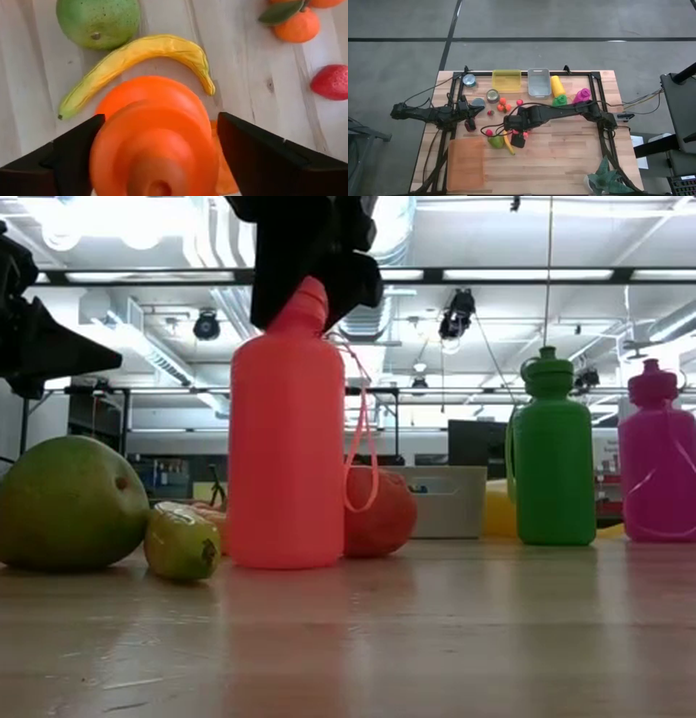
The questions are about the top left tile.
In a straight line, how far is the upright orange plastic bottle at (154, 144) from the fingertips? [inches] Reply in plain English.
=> About 1.5 in from the upright orange plastic bottle at (154, 144).
